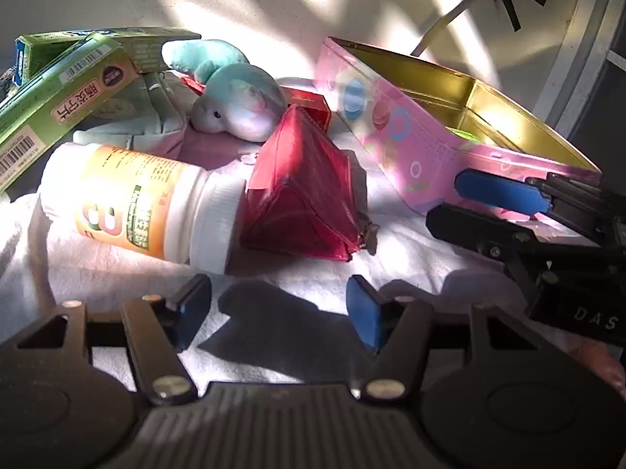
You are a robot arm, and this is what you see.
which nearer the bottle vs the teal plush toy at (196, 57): the bottle
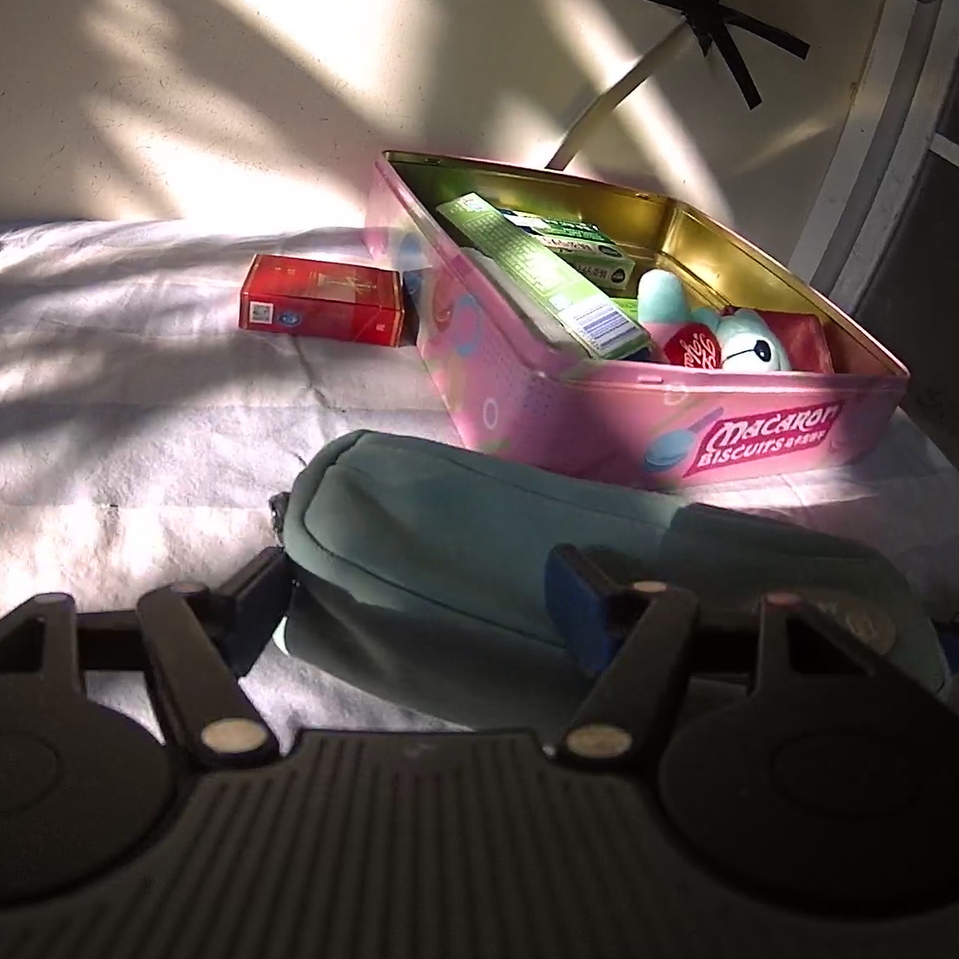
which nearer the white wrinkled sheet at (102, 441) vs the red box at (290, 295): the white wrinkled sheet
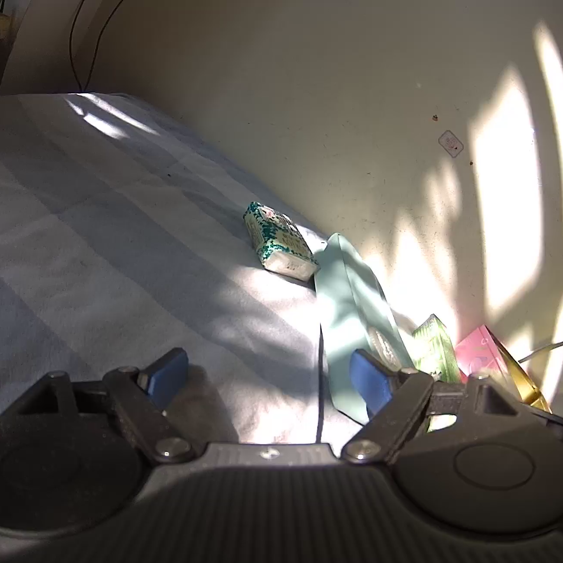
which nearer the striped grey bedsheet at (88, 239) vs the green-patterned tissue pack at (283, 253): the striped grey bedsheet
